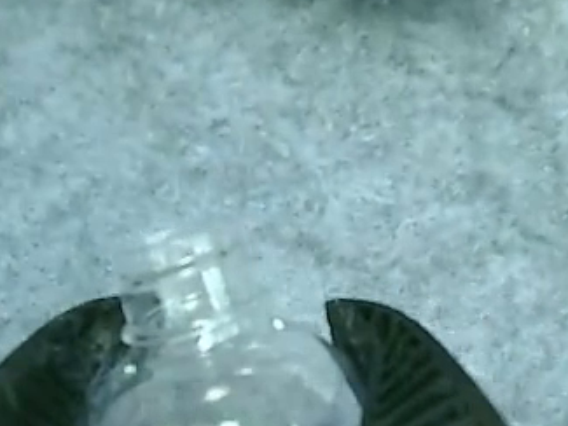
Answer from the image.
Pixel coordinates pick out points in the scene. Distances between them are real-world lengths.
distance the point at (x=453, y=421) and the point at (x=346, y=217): About 5.7 centimeters
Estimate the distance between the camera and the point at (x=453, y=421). About 9.7 centimeters
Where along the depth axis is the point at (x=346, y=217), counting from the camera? About 14.8 centimeters
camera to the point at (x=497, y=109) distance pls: About 14.4 centimeters
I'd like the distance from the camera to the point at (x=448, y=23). About 14.0 centimeters
